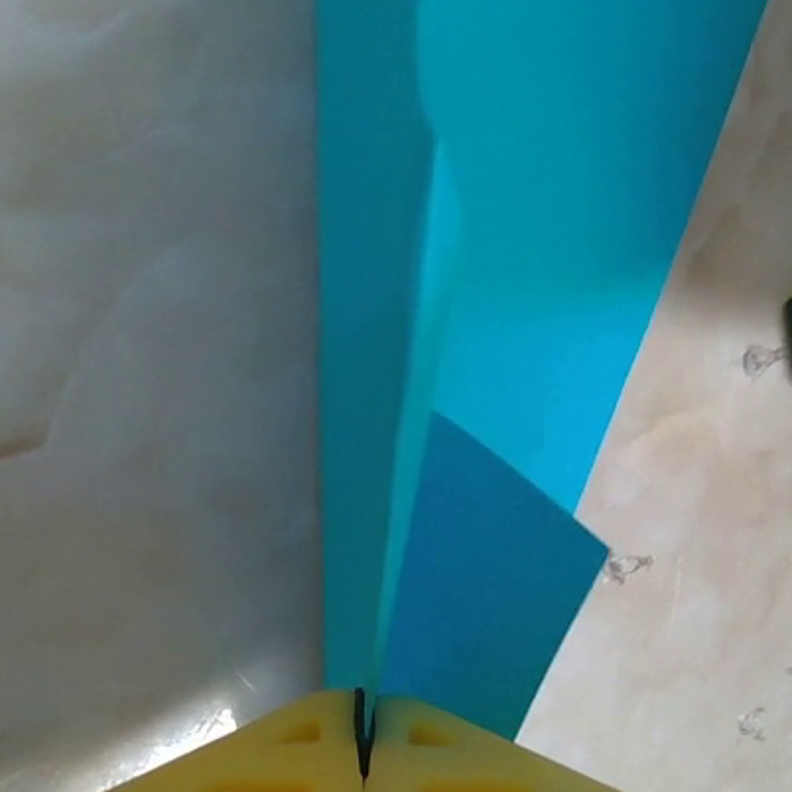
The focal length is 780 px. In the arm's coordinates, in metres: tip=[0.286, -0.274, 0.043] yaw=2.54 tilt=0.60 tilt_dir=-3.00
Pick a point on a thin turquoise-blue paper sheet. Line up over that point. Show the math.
Thin turquoise-blue paper sheet: at (519, 127)
Spot straight below the gripper: (282, 664)
Gap right in the image: about 0.037 m
Gap up in the image: about 0.084 m
Image right, in the arm's axes = (cos(yaw), sin(yaw)) = (cos(2.54), sin(2.54)) = (-0.824, 0.566)
Image up, in the arm's axes = (-sin(yaw), cos(yaw)) = (-0.566, -0.824)
Move = gap right * image right + gap up * image up = 0.037 * (-0.824, 0.566) + 0.084 * (-0.566, -0.824) = (-0.078, -0.048) m
Target = tip + move = (0.286, -0.274) + (-0.078, -0.048) = (0.208, -0.322) m
Length of the move = sqrt((-0.078)^2 + (-0.048)^2) = 0.092 m
Lined up before moving (within 0.02 m)? 0.092 >= 0.02, so no
